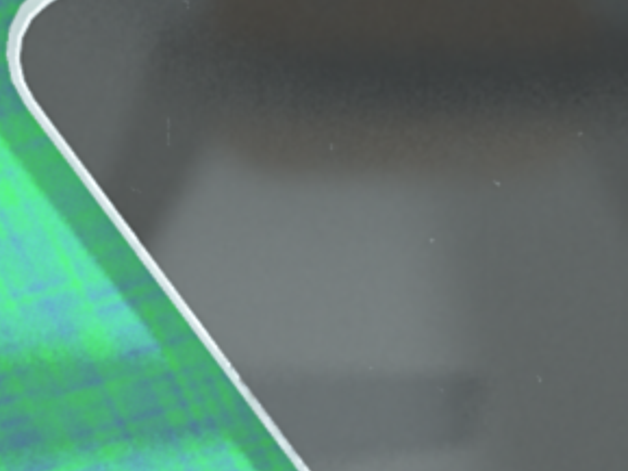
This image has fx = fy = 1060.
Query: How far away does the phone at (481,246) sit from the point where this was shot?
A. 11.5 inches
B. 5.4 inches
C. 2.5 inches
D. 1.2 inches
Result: B
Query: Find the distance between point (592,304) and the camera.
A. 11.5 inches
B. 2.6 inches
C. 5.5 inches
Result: C
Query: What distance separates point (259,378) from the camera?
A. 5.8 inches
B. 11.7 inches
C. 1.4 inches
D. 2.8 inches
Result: A
